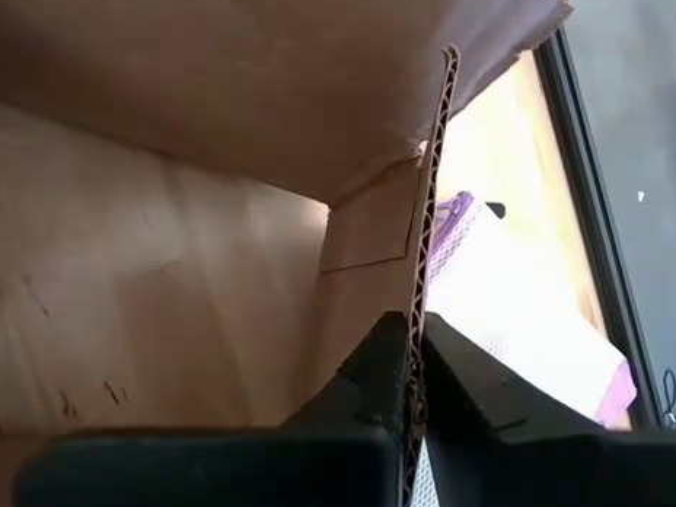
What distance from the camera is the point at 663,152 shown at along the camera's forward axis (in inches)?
75.00

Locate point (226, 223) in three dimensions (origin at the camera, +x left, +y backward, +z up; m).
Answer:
(0.067, -0.292, 0.018)

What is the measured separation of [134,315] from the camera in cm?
27.4

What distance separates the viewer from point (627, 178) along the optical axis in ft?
5.981

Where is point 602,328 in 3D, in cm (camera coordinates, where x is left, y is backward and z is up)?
(-23.0, -39.8, -6.5)

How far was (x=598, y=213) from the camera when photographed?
1.275 ft

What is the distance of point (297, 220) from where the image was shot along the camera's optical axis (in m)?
0.307

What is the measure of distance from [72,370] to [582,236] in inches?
15.17

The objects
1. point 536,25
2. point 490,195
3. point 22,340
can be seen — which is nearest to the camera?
point 536,25

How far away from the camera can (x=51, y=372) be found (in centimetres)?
25.9

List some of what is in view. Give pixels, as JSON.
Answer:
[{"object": "cardboard wall", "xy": [427, 210]}]

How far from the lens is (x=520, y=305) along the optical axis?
347 millimetres

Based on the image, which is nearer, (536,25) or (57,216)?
(536,25)

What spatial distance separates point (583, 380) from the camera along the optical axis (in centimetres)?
36.4

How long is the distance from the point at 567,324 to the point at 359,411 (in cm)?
34.9

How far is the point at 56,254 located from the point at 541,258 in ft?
1.110

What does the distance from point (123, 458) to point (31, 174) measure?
10.82 inches

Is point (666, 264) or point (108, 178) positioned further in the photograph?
point (666, 264)
